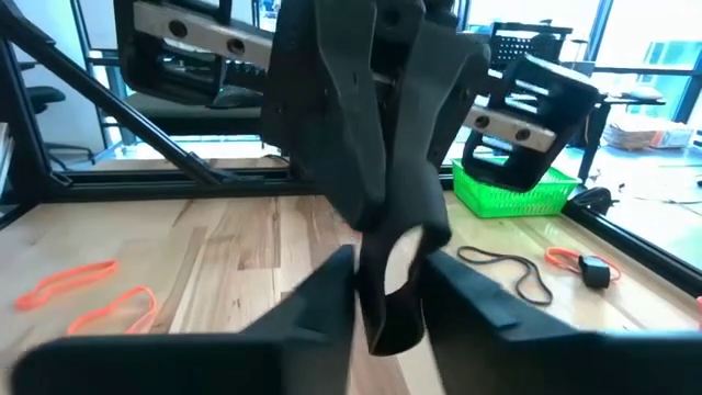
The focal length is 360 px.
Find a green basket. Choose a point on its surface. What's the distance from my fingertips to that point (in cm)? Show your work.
Where the fingertips would meet: at (392, 258), depth ≈ 10.9 cm
Green basket: at (494, 202), depth ≈ 47.9 cm
Forward = object depth − fingertip depth = 47.9 − 10.9 = 37.0 cm
Right of the fingertips ≈ 17.3 cm
Down from the fingertips ≈ -1.2 cm
Straight-line distance = √(forward² + right² + down²) = √(37.0² + 17.3² + (-1.2)²) = 40.9 cm
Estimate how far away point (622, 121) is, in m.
3.985
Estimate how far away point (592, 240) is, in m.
0.449
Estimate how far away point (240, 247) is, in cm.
40.0
